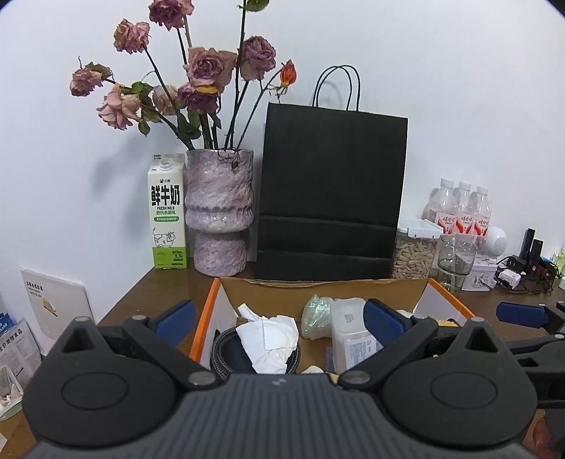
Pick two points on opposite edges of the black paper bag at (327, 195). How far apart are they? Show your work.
Real span ≈ 24.9 cm
Opposite edges: (260, 190), (400, 201)
Span in the image = √((400 − 260)² + (201 − 190)²) = 140 px
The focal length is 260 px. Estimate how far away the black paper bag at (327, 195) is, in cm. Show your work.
Depth = focal length × real span ÷ span in the image = 260 × 24.9 ÷ 140 = 46.2 cm
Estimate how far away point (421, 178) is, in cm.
53.7
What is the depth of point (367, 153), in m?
0.422
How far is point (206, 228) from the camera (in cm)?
45.4
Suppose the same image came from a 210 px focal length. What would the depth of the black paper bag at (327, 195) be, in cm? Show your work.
Depth = focal length × real span ÷ span in the image = 210 × 24.9 ÷ 140 = 37.4 cm
